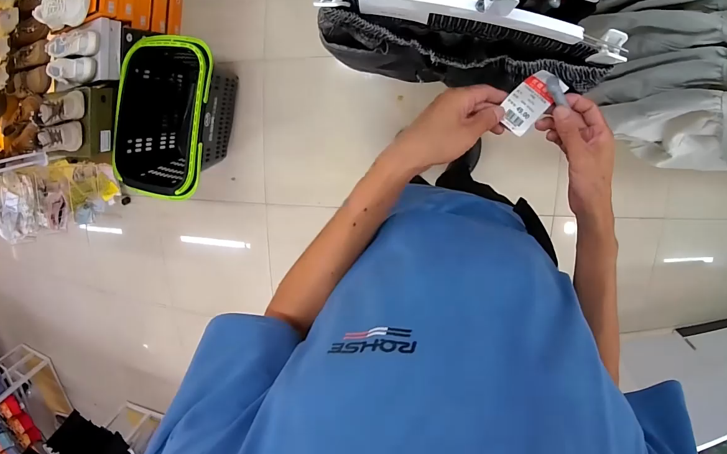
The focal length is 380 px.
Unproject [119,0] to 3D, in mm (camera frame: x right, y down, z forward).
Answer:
(-899, -799, 997)

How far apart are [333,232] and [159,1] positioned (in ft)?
5.04

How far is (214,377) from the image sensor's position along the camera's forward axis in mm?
280

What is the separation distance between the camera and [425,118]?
1.244 feet

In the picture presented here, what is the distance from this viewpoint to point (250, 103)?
1502 mm

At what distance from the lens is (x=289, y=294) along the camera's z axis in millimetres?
418

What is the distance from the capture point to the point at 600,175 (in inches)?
14.30

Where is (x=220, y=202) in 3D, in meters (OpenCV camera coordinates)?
(-0.647, -0.105, 1.645)

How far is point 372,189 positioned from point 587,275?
11.00 inches

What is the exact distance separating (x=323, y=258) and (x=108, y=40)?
1.28 m

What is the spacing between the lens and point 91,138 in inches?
39.30

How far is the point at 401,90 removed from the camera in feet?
4.49

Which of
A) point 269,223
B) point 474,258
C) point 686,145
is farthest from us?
point 269,223

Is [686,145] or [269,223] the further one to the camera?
[269,223]

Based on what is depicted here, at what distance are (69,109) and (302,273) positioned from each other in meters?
1.09

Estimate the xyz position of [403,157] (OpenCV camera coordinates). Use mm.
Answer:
(40, -70, 381)

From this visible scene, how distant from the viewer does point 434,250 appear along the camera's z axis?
1.145 ft

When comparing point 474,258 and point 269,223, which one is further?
point 269,223

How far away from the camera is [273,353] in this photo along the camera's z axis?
1.012 ft

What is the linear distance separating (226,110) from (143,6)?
23.58 inches

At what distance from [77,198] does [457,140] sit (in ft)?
5.61

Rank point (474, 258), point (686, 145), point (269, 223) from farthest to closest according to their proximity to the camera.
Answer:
1. point (269, 223)
2. point (686, 145)
3. point (474, 258)
